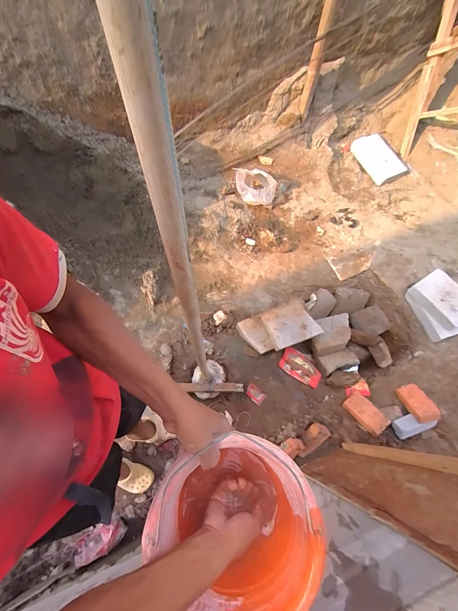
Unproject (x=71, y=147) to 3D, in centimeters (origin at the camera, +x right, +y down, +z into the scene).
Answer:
(-78.3, -78.5, 135.4)

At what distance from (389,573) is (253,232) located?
1.480 m

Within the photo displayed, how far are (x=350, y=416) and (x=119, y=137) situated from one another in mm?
1874

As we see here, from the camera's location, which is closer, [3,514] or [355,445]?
[3,514]

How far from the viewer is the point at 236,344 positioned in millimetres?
1438

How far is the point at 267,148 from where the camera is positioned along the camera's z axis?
180.2 centimetres

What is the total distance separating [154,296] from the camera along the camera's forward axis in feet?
4.584

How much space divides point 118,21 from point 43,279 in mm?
243

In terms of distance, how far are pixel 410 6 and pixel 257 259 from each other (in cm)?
142.4

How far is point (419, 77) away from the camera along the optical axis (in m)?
1.638

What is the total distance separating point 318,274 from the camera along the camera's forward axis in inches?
62.90

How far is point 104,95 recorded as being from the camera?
4.540 ft

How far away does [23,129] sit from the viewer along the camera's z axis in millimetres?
1225

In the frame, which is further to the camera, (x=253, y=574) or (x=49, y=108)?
(x=49, y=108)

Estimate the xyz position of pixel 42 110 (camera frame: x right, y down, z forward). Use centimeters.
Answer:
(-87.3, -91.6, 127.5)

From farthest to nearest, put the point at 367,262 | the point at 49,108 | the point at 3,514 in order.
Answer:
the point at 367,262
the point at 49,108
the point at 3,514

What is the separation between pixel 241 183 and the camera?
5.282 ft

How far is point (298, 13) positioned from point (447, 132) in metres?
1.098

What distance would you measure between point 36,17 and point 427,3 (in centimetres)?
174.3

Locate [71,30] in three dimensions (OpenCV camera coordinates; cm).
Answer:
(-66.5, -115.9, 114.5)

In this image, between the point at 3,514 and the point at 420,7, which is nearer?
the point at 3,514

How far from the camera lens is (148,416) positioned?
117.1 cm

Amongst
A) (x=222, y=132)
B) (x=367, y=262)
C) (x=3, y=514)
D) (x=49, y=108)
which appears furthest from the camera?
(x=222, y=132)
